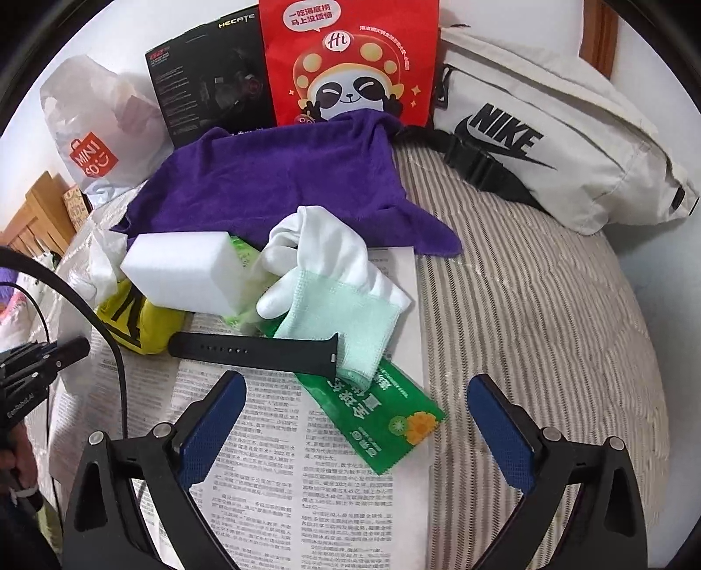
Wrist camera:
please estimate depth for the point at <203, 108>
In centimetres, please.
From where the picture was taken, the point at <203, 108> is about 30.0 cm away.
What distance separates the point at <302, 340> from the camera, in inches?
The depth of the point at <302, 340> is 6.4 in.
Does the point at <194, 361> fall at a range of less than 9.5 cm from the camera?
no
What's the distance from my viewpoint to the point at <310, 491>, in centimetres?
In camera coordinates, the point at <310, 491> has a depth of 12.5 cm.
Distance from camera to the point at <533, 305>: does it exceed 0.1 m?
yes
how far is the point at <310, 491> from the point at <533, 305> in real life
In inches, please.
The direct distance between the point at <533, 305> and the point at <310, 491> works out to 8.5 in.
